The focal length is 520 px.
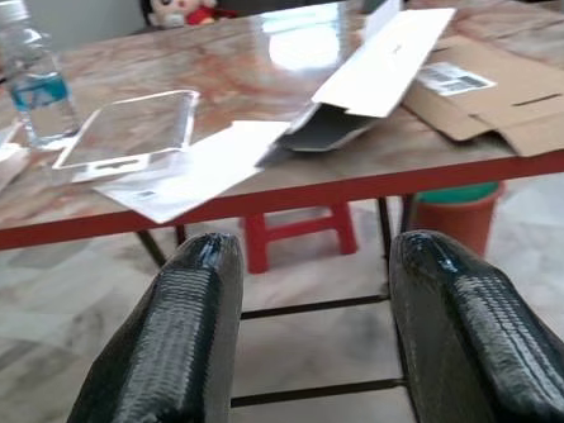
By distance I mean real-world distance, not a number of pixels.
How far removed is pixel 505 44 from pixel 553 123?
276mm

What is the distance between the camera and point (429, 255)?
8.4 centimetres

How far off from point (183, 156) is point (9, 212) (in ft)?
0.470

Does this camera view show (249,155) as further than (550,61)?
No

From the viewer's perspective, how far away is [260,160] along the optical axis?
411mm

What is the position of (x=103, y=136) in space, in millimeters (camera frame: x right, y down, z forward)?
(-181, -76, 525)

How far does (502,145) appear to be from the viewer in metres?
0.375

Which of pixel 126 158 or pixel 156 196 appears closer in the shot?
pixel 156 196

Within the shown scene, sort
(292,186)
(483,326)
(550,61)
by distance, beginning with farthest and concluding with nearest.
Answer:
(550,61), (292,186), (483,326)

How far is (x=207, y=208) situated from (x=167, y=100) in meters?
0.270

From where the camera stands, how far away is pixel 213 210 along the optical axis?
1.237 feet

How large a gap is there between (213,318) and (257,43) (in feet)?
2.659

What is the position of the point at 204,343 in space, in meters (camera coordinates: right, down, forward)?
(-0.009, 0.016, 0.062)

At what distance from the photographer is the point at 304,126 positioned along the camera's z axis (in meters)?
0.402

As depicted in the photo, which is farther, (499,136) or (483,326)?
(499,136)

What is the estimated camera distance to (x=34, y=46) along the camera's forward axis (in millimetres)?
485

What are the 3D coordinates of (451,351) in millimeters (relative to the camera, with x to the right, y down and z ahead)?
(22, 18, 68)

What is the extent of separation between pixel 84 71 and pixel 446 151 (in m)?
0.682

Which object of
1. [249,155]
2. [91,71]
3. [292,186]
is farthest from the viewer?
[91,71]

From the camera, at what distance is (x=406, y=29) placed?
0.534m

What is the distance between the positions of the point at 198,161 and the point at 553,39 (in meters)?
0.447

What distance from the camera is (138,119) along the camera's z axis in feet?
1.815

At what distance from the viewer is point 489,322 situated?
0.064m
